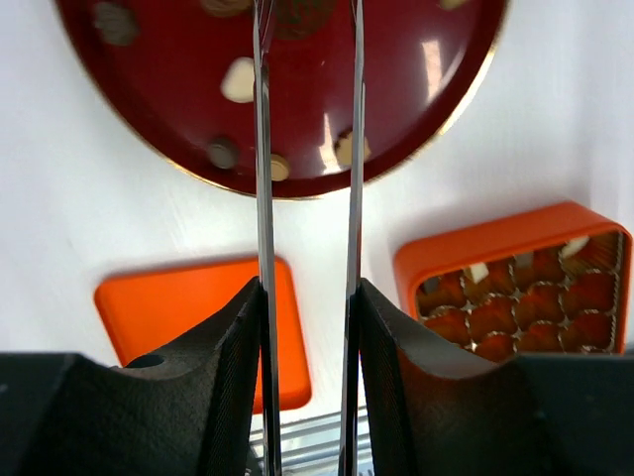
Poking the round dark-red plate at 428,52 so it moves toward the image's vertical centre line: left or right side? Format: JSON

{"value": "right"}

Pushed sideways the long way to the frame's border, which border does the orange tray at 146,307 hit, left or right? Format: JSON

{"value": "right"}

